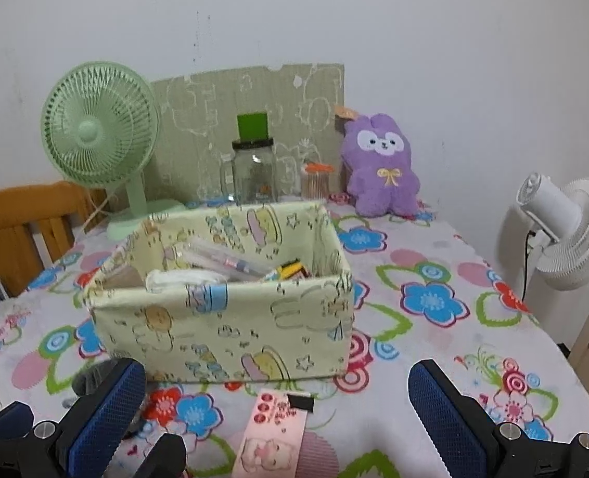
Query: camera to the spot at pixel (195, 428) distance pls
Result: Its depth is about 19.7 cm.
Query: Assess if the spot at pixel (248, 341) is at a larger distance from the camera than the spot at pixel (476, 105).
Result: no
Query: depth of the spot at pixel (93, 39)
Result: That's 50.9 cm.
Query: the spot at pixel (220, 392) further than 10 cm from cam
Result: yes
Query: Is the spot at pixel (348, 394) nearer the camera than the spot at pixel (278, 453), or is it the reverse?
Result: The spot at pixel (278, 453).
